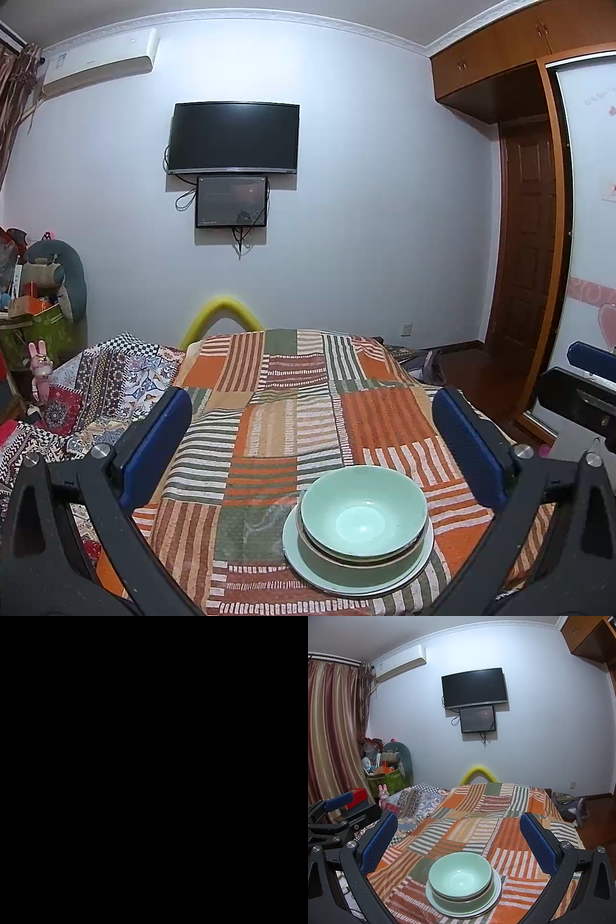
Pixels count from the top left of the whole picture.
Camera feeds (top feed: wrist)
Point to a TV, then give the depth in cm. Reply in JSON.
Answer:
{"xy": [234, 138], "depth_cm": 137.0}

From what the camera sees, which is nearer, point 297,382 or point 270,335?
point 297,382

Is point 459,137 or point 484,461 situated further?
point 459,137

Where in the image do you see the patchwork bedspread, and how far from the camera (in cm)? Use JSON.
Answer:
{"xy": [293, 417], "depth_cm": 57.1}

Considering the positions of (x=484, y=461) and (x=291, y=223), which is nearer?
(x=484, y=461)

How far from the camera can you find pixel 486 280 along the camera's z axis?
2.180 meters

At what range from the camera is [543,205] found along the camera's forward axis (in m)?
1.492

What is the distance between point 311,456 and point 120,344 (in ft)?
2.794

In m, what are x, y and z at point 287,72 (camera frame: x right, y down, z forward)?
(-0.139, -1.458, 1.371)

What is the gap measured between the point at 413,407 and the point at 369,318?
1404 millimetres

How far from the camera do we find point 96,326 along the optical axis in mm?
1486

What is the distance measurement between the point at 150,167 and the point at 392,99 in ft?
5.346

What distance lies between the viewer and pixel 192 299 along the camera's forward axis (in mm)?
1622

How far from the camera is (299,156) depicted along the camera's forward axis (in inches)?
61.28

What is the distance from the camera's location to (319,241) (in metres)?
1.727

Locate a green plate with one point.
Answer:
[312, 567]

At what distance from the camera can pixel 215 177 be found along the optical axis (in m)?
1.411

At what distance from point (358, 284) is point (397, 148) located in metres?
0.983

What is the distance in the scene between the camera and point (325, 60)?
1.393 meters

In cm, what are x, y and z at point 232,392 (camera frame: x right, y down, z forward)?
(-21.2, 23.4, 76.7)

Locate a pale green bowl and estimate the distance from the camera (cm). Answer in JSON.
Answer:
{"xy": [363, 511], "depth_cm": 30.2}
